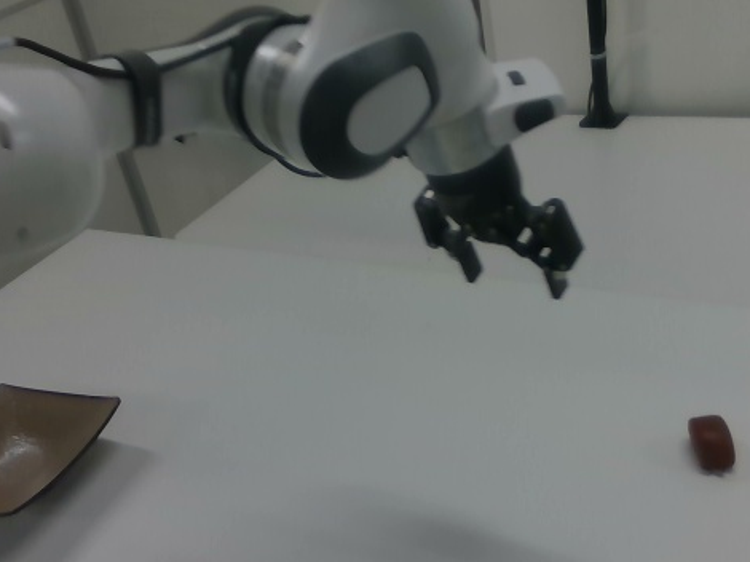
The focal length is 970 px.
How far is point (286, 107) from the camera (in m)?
0.647
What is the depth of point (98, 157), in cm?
55.4
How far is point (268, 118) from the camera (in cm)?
66.8
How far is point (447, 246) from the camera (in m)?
0.885
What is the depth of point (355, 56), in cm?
63.8
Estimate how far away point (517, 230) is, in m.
0.813
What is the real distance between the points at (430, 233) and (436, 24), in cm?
25.1
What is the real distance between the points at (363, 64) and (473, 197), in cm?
17.4
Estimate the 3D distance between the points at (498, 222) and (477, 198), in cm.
4.8
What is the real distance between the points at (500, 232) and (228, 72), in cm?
26.0
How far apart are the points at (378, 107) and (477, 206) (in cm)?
16.4
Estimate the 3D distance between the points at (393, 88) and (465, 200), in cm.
15.5
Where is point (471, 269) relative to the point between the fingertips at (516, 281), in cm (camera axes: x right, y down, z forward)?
-4.0, -1.3, 1.7
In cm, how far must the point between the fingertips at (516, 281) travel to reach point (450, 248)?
6.9
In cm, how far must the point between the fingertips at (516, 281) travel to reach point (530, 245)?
7.7
